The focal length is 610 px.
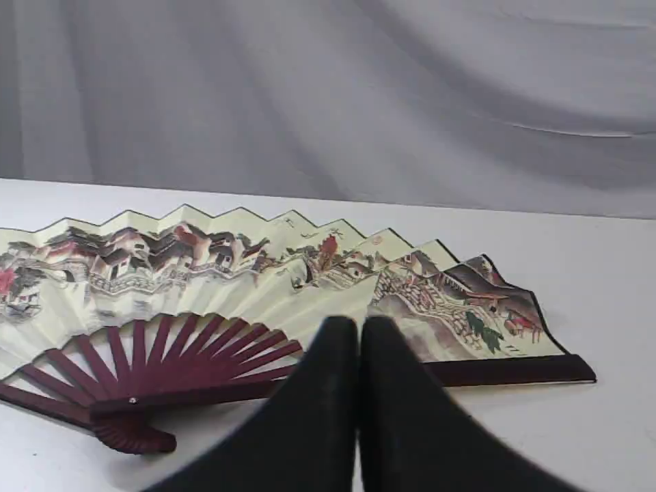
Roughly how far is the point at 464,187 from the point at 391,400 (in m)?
1.25

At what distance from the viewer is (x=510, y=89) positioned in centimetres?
120.6

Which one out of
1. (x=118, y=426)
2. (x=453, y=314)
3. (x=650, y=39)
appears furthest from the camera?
(x=650, y=39)

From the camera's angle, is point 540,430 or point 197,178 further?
point 197,178

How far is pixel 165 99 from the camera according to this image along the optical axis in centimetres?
126.5

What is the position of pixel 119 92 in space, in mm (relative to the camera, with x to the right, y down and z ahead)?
(-423, -313, 1267)

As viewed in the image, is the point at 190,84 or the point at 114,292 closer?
the point at 114,292

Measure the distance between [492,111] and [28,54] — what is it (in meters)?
0.94

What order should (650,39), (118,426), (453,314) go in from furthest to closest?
(650,39) > (453,314) > (118,426)

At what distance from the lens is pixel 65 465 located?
346 millimetres

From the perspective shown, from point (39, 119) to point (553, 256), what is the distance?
1.12 meters

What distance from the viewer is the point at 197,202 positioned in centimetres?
65.7

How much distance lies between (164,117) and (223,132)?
12.3 cm

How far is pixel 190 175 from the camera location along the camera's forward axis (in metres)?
1.32

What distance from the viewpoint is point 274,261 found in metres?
0.54

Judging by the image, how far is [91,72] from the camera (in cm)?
125.8

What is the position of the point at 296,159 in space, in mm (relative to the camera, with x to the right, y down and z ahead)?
(-66, -183, 1296)

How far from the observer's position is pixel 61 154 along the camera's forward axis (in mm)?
1327

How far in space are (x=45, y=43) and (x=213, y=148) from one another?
38.2 cm

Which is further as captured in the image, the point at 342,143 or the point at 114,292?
the point at 342,143

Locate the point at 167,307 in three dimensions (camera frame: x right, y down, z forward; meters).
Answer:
(-0.122, 0.047, 0.478)

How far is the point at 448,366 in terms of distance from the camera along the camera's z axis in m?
0.43

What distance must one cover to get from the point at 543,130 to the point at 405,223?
28.27 inches
